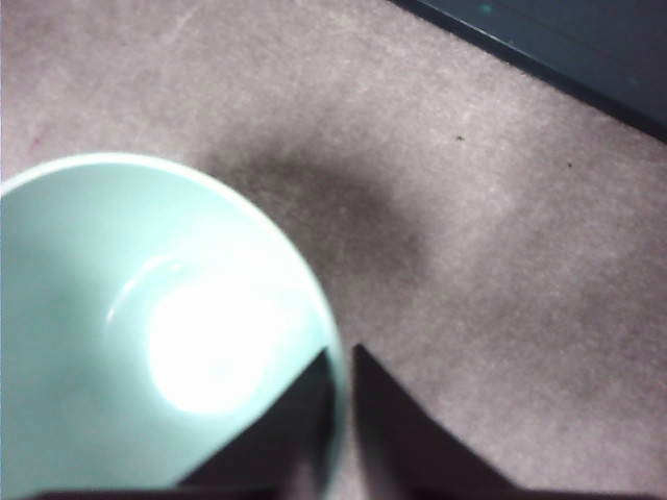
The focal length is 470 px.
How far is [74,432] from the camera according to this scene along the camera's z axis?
6.05 inches

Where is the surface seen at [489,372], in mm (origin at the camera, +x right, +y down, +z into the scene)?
(47, 39, 150)

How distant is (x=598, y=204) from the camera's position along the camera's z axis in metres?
0.145

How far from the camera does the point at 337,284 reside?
0.160m

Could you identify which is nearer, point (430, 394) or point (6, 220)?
point (6, 220)

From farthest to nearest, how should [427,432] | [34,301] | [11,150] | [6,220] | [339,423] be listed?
1. [11,150]
2. [34,301]
3. [6,220]
4. [339,423]
5. [427,432]

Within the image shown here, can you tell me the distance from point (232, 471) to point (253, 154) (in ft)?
0.390

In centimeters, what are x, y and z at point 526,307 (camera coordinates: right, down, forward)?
(5.8, 1.9, 14.8)

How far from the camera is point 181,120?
174 mm

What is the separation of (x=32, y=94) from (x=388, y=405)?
0.615 feet

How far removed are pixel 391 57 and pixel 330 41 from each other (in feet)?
0.073

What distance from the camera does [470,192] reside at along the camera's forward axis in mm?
152

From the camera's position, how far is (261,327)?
6.38 inches

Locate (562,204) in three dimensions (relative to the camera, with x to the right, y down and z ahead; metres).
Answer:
(0.068, -0.014, 0.147)

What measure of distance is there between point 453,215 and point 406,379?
56mm

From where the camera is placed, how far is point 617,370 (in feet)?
0.467

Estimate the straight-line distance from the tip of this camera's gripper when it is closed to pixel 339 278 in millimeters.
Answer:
42

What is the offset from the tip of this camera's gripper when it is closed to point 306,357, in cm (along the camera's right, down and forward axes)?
(-1.2, 0.4, 2.2)

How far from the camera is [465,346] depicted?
0.151m

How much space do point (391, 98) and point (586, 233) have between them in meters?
0.076

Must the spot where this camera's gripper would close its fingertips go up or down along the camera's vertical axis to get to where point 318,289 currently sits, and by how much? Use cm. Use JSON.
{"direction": "up", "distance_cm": 2.0}

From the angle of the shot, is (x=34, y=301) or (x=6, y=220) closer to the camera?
(x=6, y=220)

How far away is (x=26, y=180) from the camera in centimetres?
12.2

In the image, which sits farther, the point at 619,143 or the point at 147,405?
the point at 147,405

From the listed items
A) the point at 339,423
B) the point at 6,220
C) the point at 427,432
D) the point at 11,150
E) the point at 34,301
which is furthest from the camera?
the point at 11,150

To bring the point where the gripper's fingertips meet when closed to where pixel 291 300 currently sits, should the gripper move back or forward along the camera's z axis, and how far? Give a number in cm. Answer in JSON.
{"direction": "forward", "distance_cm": 3.0}

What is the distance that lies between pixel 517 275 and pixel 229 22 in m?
0.134
